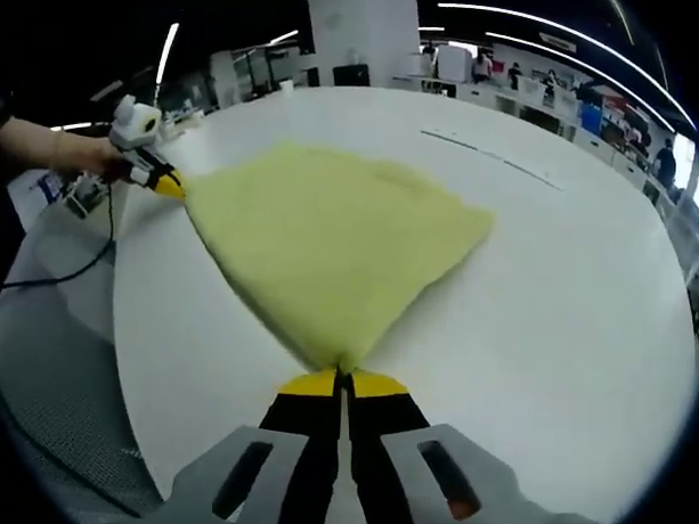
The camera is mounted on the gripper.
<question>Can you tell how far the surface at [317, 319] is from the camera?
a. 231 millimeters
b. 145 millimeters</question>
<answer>b</answer>
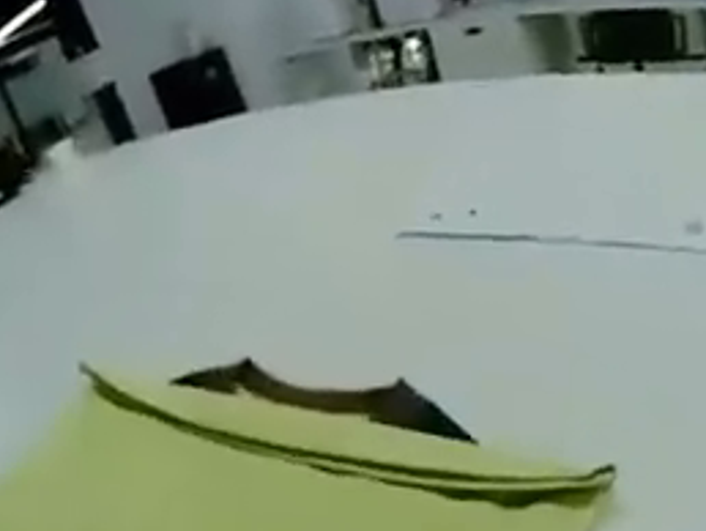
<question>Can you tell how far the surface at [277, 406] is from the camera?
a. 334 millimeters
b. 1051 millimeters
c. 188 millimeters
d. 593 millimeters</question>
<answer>a</answer>
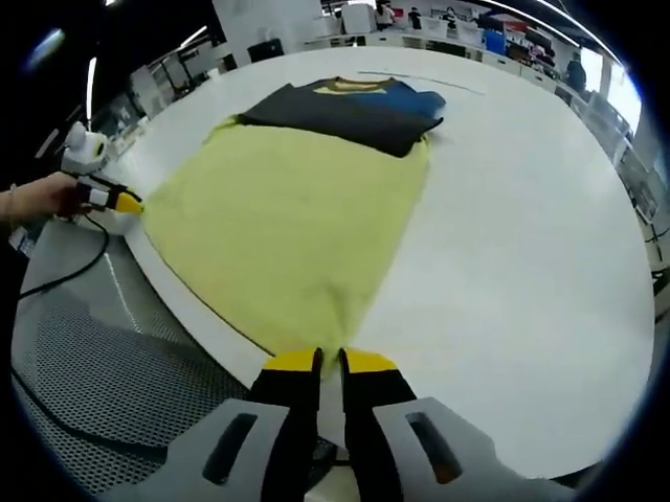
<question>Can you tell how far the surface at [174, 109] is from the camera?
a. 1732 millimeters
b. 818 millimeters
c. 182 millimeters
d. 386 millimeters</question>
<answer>b</answer>
